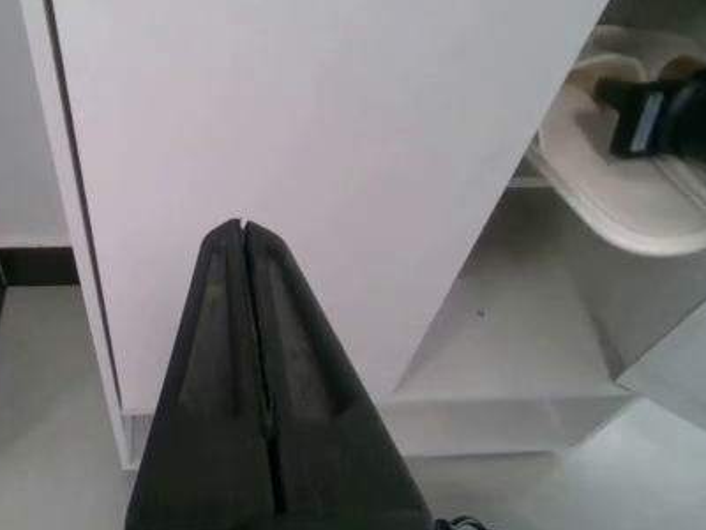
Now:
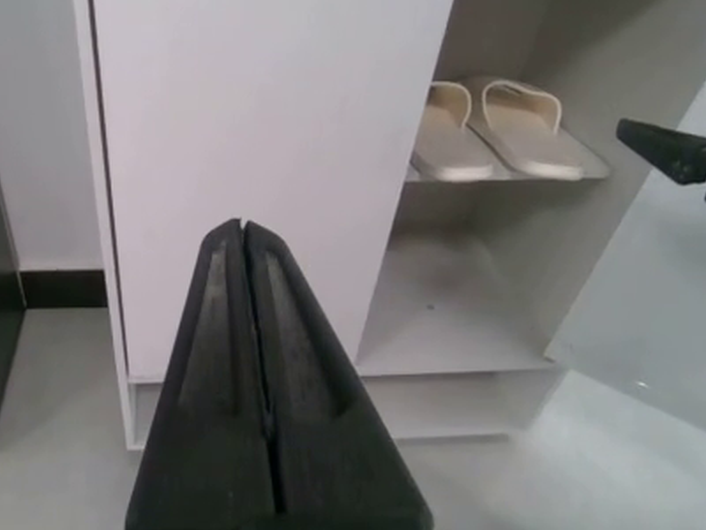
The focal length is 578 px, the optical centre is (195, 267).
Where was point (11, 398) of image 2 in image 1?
out of view
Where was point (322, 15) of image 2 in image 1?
out of view
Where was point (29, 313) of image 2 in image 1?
[10, 292]
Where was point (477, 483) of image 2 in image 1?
[517, 510]
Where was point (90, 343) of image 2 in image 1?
[81, 336]
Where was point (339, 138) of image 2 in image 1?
[414, 160]
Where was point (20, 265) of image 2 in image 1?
out of view
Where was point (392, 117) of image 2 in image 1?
[494, 133]
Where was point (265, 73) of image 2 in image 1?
[317, 75]
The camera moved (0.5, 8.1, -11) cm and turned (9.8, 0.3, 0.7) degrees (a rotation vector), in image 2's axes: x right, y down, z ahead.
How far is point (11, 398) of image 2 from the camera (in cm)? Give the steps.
Same point in image 1: out of view, so can't triangulate
Depth by eye ≈ 64.6 cm
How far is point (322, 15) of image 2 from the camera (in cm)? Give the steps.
Same point in image 1: out of view, so can't triangulate
Depth by eye ≈ 33.3 cm
